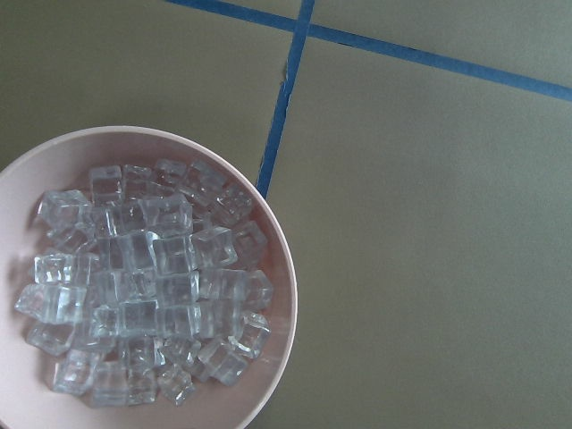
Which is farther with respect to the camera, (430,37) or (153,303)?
(430,37)

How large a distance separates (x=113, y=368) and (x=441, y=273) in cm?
25.6

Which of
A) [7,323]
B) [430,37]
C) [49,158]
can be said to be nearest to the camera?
[49,158]

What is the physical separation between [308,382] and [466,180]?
20.6 centimetres

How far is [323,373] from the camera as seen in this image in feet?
1.097

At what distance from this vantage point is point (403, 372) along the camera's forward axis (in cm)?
33.4

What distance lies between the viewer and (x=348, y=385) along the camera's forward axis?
33.5 centimetres

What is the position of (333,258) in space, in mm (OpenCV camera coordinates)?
(38, 37, 333)

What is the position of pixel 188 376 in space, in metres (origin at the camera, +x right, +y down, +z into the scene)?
(-0.070, 0.116, 0.294)

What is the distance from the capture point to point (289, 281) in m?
0.247

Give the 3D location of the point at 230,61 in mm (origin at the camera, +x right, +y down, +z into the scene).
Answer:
(-45, -121, 329)

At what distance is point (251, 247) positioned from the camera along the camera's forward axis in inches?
11.20

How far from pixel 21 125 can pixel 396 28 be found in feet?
1.020

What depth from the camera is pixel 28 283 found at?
288 millimetres

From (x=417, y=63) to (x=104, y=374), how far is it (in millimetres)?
329

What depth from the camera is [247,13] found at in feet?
1.077

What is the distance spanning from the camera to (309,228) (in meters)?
0.332

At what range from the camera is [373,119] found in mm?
330

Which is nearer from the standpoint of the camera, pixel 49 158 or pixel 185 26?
pixel 49 158

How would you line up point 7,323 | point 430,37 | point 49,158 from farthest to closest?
point 430,37 → point 7,323 → point 49,158

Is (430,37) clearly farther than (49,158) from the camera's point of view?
Yes

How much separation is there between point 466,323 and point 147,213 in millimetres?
260

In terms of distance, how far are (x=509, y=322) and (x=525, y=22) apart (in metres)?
0.240
